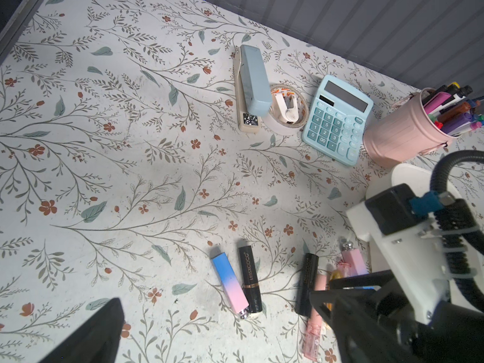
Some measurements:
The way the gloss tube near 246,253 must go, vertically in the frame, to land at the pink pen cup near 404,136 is up.
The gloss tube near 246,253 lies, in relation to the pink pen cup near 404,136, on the left side of it in the image.
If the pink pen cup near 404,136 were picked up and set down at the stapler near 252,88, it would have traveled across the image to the left.
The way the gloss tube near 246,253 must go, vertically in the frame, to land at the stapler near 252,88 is up.
